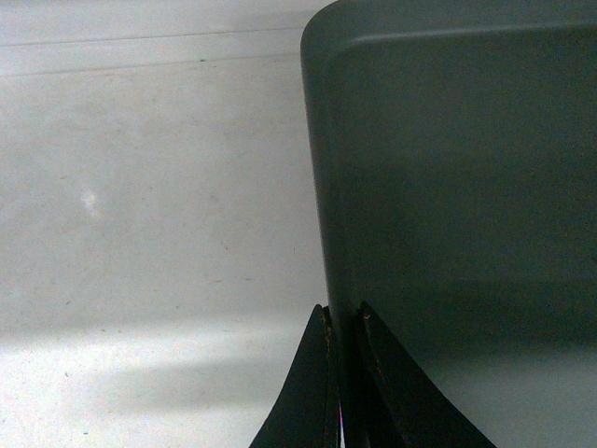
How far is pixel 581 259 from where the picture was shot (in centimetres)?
10.9

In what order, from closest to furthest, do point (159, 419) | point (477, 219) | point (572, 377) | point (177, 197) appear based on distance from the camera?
point (572, 377), point (477, 219), point (159, 419), point (177, 197)

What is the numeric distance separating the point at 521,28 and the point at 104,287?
8.90 inches

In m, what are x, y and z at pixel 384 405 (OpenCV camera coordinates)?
(0.015, 0.033, 0.071)

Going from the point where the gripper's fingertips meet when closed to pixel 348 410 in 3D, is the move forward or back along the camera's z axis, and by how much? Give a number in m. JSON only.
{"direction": "back", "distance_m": 0.023}

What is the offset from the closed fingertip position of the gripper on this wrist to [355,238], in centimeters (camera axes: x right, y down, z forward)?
(0.7, -2.0, 1.8)

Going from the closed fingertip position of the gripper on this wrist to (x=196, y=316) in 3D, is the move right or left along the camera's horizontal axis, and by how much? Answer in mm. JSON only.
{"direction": "left", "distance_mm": 57}

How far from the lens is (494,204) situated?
120 millimetres

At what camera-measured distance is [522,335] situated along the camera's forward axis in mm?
101

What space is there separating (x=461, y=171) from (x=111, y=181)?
0.187 metres

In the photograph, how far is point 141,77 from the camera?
26.6cm

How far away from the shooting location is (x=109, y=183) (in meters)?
0.216

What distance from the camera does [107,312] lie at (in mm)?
171

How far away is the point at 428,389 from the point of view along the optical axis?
0.069 meters

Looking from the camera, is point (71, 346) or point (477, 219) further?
point (71, 346)

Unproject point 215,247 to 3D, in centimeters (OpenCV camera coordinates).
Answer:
(-4.4, 0.9, 18.8)

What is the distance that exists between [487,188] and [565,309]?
4.3 cm

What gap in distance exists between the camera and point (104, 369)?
0.157m

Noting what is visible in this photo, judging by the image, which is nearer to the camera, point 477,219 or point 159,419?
point 477,219

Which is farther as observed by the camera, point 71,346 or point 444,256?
point 71,346

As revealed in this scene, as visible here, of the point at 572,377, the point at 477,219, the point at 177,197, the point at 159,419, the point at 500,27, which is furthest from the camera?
the point at 177,197

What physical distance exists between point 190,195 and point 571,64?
0.622ft

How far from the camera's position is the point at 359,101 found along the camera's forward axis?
149mm

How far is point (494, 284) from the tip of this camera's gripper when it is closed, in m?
0.047

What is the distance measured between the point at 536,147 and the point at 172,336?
0.532 feet

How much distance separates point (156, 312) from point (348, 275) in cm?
10.2

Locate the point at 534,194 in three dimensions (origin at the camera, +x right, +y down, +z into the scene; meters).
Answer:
(0.075, -0.012, 0.122)
